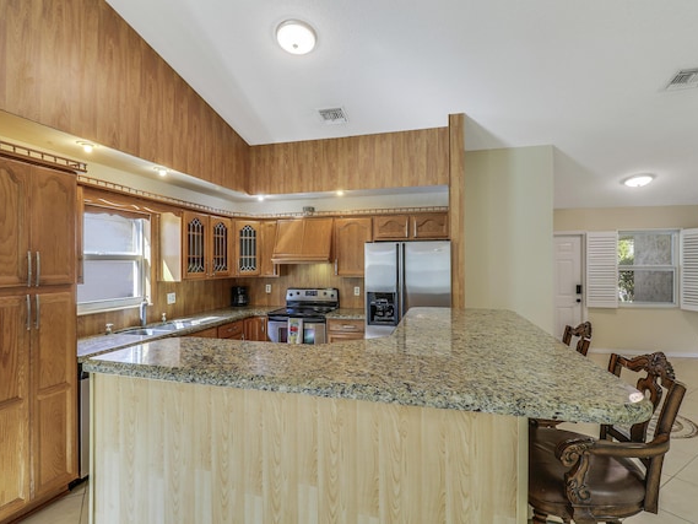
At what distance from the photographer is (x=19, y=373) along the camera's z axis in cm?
203

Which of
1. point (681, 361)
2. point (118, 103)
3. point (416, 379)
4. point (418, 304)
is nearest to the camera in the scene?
point (416, 379)

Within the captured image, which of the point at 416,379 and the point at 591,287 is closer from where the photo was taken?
the point at 416,379

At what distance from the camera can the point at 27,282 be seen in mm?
2080

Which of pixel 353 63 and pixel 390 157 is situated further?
pixel 390 157

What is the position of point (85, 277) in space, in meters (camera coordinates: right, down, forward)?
(-2.30, 0.14, 3.04)

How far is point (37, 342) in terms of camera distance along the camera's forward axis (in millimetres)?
2125

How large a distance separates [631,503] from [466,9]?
2843mm

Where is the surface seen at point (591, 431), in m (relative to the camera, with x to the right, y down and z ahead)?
(2.18, 1.52, 3.27)

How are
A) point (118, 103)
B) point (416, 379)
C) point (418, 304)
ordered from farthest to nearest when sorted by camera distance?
point (418, 304)
point (118, 103)
point (416, 379)

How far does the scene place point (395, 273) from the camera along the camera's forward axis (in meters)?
3.79

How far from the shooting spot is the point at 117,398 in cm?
136

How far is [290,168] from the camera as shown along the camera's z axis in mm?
4198

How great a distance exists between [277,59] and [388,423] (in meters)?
3.00

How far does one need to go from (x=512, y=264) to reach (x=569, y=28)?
7.32 feet

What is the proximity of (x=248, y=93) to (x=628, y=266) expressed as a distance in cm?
628

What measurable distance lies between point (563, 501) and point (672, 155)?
4591 millimetres

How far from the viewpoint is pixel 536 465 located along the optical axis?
1322mm

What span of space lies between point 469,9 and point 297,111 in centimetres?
178

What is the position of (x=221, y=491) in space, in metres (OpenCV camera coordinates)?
(-0.45, 0.80, 1.24)

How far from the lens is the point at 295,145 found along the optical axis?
417cm

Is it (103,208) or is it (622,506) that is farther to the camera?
(103,208)

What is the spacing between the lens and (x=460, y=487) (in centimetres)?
107
